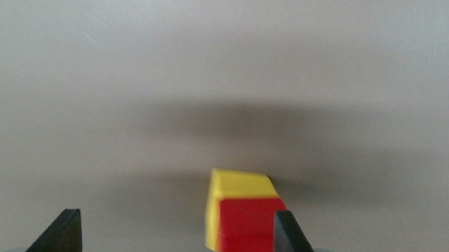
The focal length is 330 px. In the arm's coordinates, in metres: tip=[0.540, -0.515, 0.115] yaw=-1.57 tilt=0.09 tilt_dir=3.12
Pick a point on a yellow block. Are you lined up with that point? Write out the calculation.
Yellow block: pixel (240, 185)
Spot straight below the gripper: (187, 138)
Gap right in the image: about 0.043 m
Gap up in the image: about -0.031 m
Image right, in the arm's axes = (cos(yaw), sin(yaw)) = (cos(-1.57), sin(-1.57)) = (0.001, -1.000)
Image up, in the arm's axes = (-sin(yaw), cos(yaw)) = (1.000, 0.001)
Move = gap right * image right + gap up * image up = 0.043 * (0.001, -1.000) + (-0.031) * (1.000, 0.001) = (-0.031, -0.043) m
New position = tip + move = (0.540, -0.515) + (-0.031, -0.043) = (0.509, -0.558) m
Distance to move = sqrt((-0.031)^2 + (-0.043)^2) = 0.053 m
Lined up (within 0.02 m)? 0.053 >= 0.02, so no
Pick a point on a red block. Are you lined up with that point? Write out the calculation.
Red block: pixel (249, 243)
Spot straight below the gripper: (187, 138)
Gap right in the image: about 0.040 m
Gap up in the image: about -0.036 m
Image right, in the arm's axes = (cos(yaw), sin(yaw)) = (cos(-1.57), sin(-1.57)) = (0.001, -1.000)
Image up, in the arm's axes = (-sin(yaw), cos(yaw)) = (1.000, 0.001)
Move = gap right * image right + gap up * image up = 0.040 * (0.001, -1.000) + (-0.036) * (1.000, 0.001) = (-0.036, -0.040) m
New position = tip + move = (0.540, -0.515) + (-0.036, -0.040) = (0.504, -0.555) m
Distance to move = sqrt((-0.036)^2 + (-0.040)^2) = 0.054 m
Lined up (within 0.02 m)? 0.054 >= 0.02, so no
